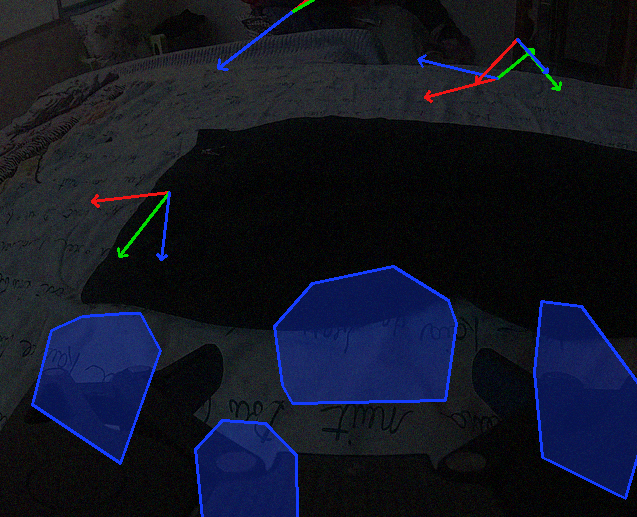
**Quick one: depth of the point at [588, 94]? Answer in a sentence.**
The distance between the lens and the point at [588, 94] is 59cm.

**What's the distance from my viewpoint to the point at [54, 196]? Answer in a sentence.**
From where the picture was taken, the point at [54, 196] is about 45cm away.

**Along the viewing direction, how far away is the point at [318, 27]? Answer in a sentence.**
The point at [318, 27] is at a depth of 174cm.

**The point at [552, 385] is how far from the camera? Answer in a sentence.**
From where the picture was taken, the point at [552, 385] is about 8cm away.

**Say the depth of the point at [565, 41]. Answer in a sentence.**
The distance between the camera and the point at [565, 41] comes out to 308cm.

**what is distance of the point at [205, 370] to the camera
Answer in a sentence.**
The point at [205, 370] lies at roughly 13cm from the camera.

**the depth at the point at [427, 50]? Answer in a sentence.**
Along the camera's viewing axis, the point at [427, 50] is 205cm out.

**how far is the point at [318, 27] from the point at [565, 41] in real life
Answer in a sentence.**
From the point at [565, 41] to the point at [318, 27] it is 316cm.

